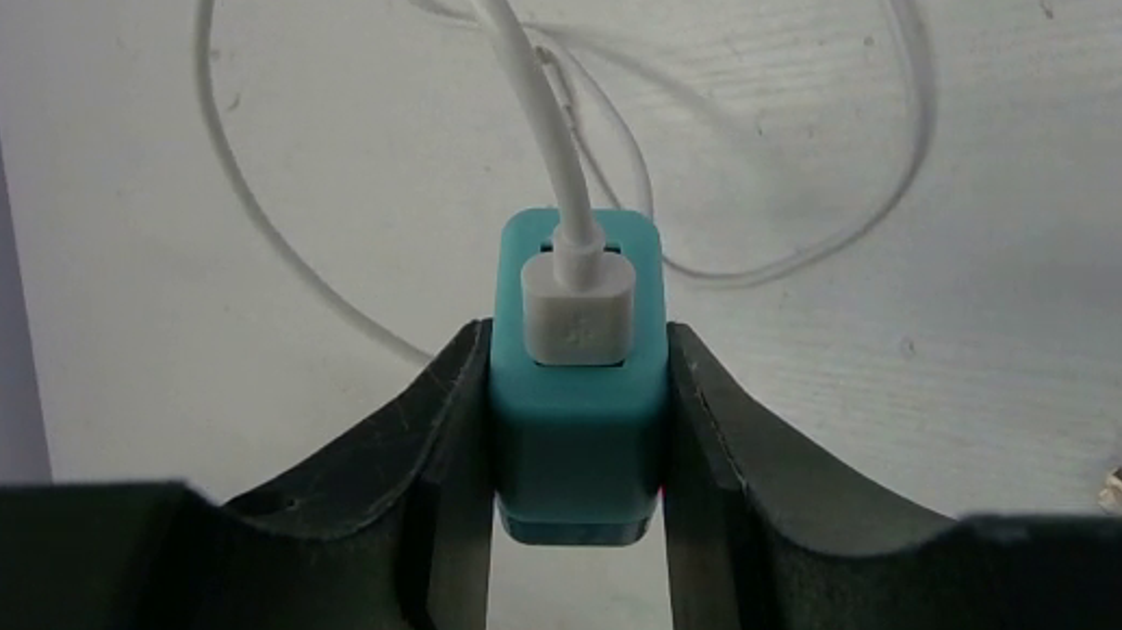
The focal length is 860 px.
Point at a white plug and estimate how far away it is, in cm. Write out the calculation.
Pixel: (578, 287)
Edge pixels: (578, 246), (578, 366)
Span in the image = 366 - 246 = 120 px
True span ≈ 1.7 cm
Distance = focal length · true span / span in the image = 860 · 1.7 / 120 = 12.2 cm
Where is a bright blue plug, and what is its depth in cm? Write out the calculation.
Pixel: (578, 429)
Edge pixels: (491, 376), (667, 376)
Span in the image = 667 - 491 = 176 px
True span ≈ 2.4 cm
Distance = focal length · true span / span in the image = 860 · 2.4 / 176 = 11.7 cm
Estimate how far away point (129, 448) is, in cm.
55.2
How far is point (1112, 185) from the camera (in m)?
0.202
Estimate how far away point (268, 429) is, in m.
0.443
